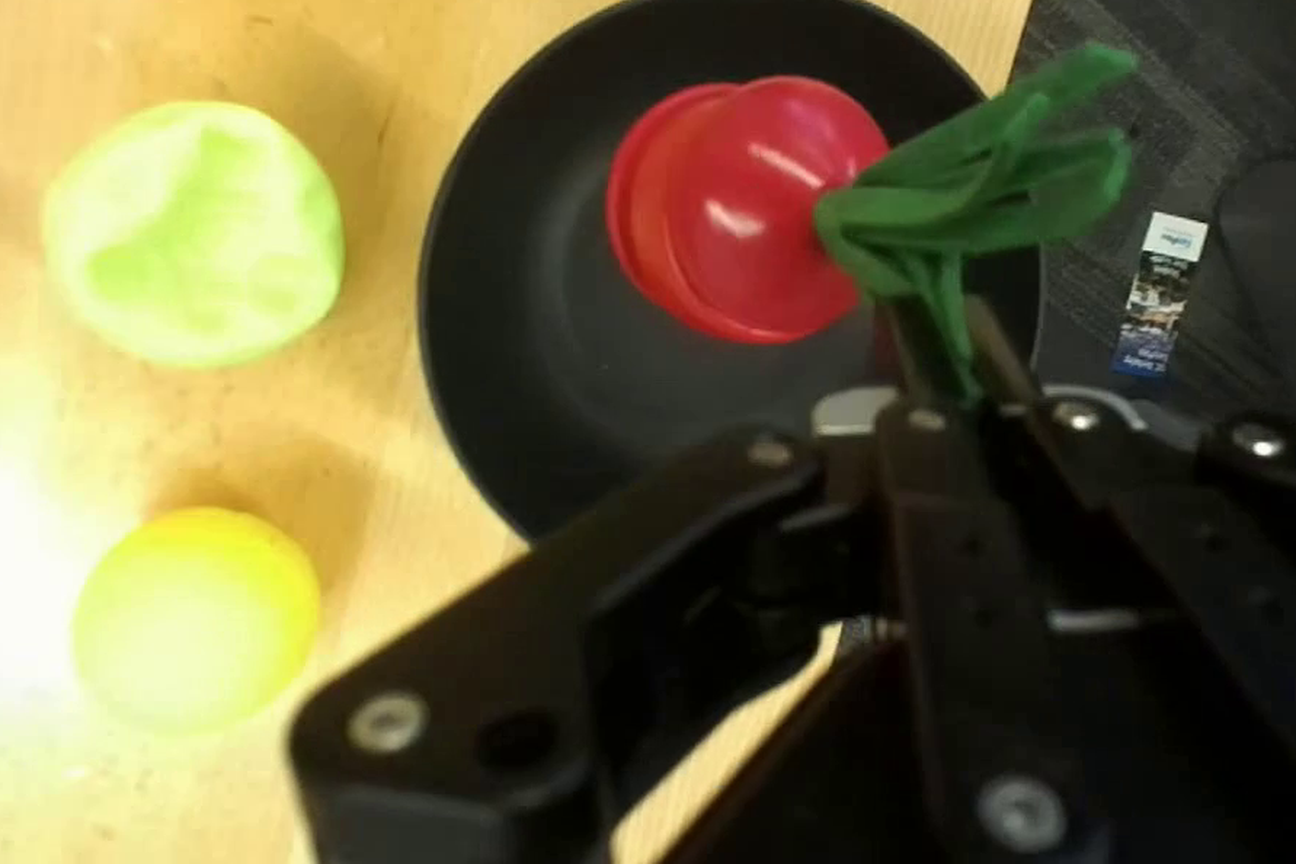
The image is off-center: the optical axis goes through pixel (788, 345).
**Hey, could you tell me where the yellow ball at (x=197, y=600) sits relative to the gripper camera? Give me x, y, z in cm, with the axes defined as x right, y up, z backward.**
(-15.3, -6.5, -27.6)

